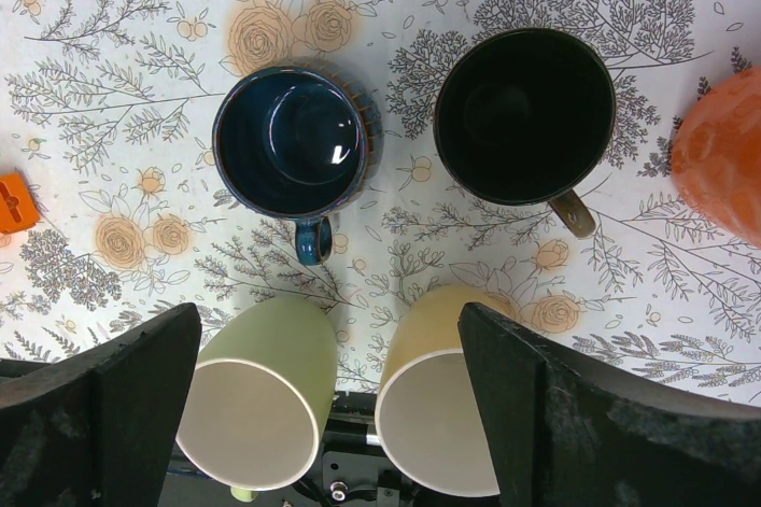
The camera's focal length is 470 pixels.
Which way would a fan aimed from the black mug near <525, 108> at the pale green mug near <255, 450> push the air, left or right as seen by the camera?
left

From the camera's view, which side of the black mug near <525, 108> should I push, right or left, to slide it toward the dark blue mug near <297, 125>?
right

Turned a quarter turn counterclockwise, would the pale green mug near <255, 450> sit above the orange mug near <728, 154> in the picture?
no

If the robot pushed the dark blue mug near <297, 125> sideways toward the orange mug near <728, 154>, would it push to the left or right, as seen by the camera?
right

